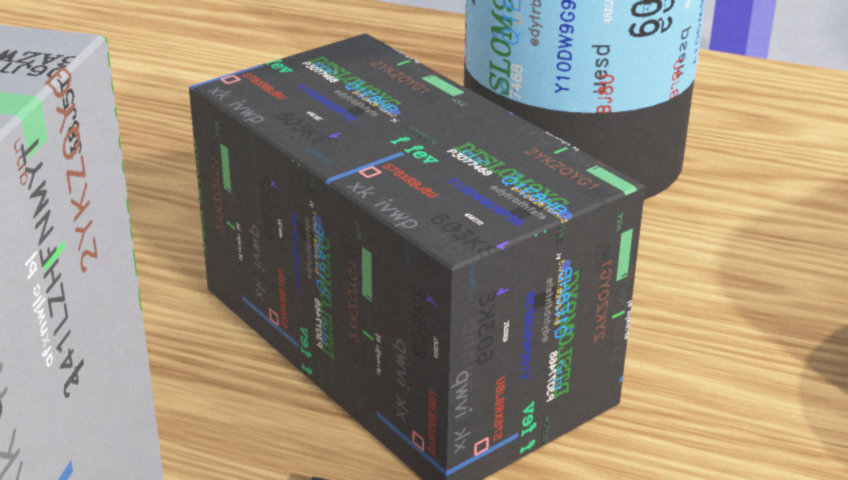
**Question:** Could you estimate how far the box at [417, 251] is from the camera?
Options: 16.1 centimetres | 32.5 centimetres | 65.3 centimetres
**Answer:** 32.5 centimetres

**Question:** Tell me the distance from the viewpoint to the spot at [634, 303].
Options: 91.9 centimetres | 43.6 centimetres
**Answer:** 43.6 centimetres

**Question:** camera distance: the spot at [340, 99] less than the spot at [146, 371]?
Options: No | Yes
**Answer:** No

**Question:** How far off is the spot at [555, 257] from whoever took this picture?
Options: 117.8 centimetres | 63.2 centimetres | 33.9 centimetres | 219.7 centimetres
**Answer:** 33.9 centimetres

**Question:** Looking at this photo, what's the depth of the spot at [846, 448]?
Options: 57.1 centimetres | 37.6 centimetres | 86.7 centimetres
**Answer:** 37.6 centimetres

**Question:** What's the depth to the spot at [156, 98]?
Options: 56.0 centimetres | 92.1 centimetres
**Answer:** 56.0 centimetres

